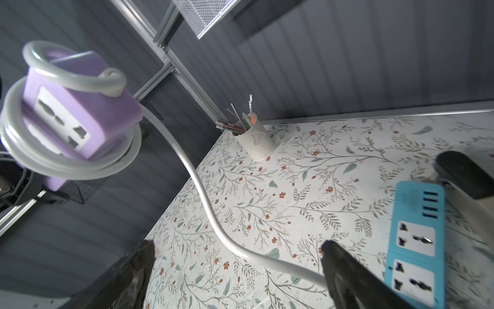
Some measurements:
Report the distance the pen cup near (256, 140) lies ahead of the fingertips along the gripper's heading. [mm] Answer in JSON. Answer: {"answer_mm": 404}
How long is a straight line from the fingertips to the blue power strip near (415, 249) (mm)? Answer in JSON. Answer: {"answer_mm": 253}
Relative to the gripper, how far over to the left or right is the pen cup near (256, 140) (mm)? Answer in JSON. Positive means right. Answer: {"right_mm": 45}
